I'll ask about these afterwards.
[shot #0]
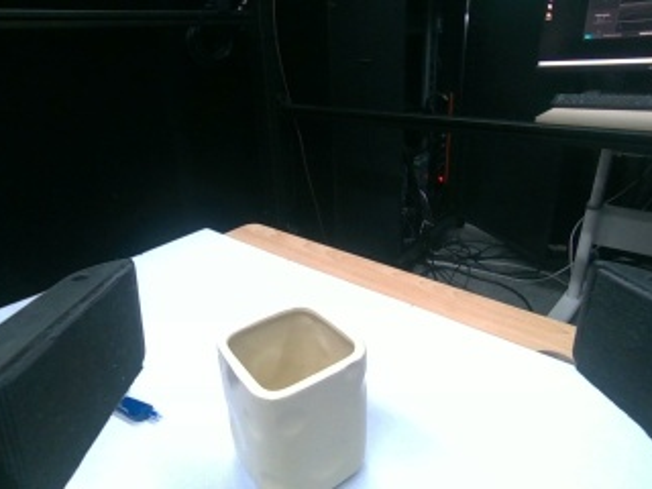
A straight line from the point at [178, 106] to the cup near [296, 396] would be one hundred thirty centimetres long.
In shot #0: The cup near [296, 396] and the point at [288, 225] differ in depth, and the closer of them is the cup near [296, 396].
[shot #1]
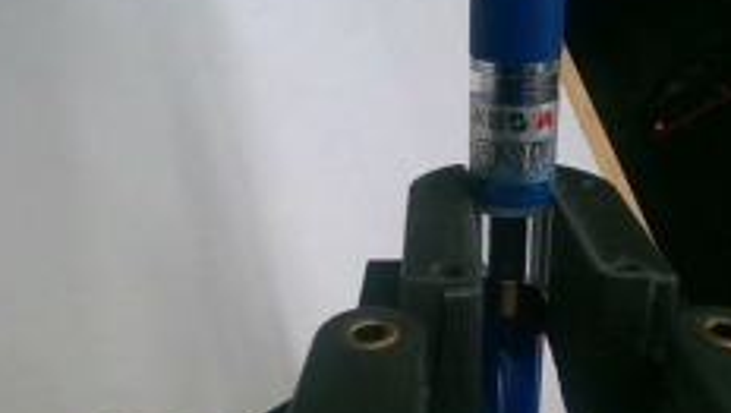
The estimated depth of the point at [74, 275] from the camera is eighteen centimetres.
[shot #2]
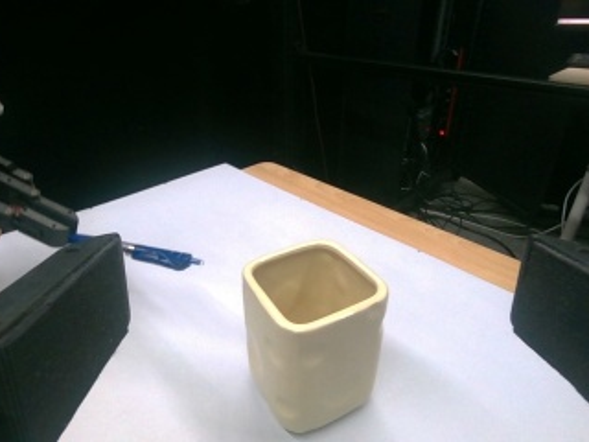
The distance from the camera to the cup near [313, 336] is twenty-three centimetres.
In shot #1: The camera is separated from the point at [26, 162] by eighteen centimetres.
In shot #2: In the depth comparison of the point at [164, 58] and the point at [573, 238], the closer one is the point at [164, 58].
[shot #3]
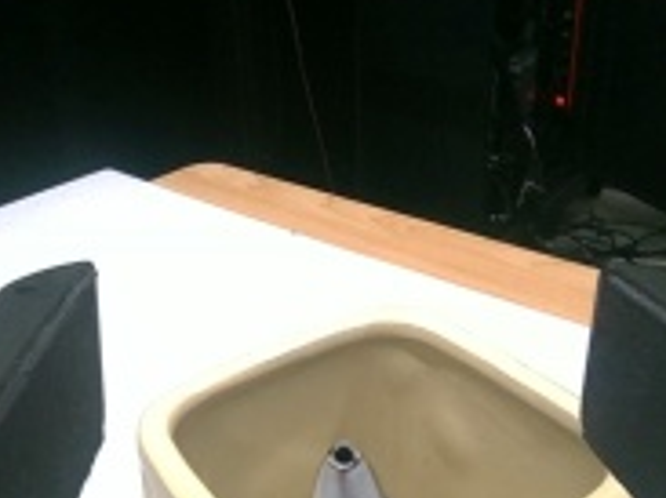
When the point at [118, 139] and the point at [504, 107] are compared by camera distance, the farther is the point at [504, 107].
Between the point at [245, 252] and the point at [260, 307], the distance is seven centimetres.
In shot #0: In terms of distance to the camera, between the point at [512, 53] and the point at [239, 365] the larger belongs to the point at [512, 53].
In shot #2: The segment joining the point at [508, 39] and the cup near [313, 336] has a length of one hundred ninety centimetres.
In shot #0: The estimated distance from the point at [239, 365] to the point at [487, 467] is twenty centimetres.
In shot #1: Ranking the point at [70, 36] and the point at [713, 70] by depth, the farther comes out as the point at [713, 70].
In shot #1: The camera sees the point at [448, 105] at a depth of thirty-five centimetres.
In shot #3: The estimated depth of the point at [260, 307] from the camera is forty-two centimetres.
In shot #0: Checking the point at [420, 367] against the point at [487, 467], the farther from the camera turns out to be the point at [420, 367].
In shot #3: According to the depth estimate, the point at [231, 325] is forty centimetres from the camera.
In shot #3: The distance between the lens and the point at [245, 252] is forty-eight centimetres.
